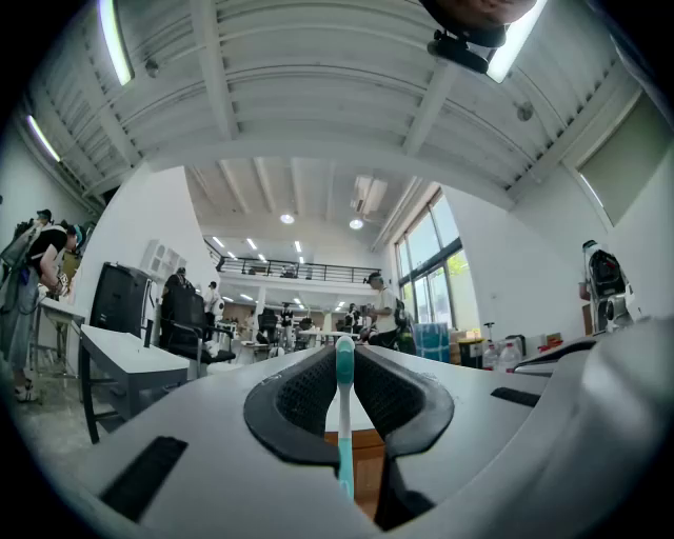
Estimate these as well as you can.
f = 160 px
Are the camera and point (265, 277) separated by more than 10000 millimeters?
no
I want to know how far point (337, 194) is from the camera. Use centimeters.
Roughly 553.2 centimeters.
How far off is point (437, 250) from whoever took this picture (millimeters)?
Roughly 3829 millimeters.
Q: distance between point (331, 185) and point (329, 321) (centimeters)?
About 483.0 centimeters, straight-line.
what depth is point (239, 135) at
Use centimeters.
Close to 116.1 centimeters.
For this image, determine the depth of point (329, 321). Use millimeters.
Maybe 1633 millimeters.
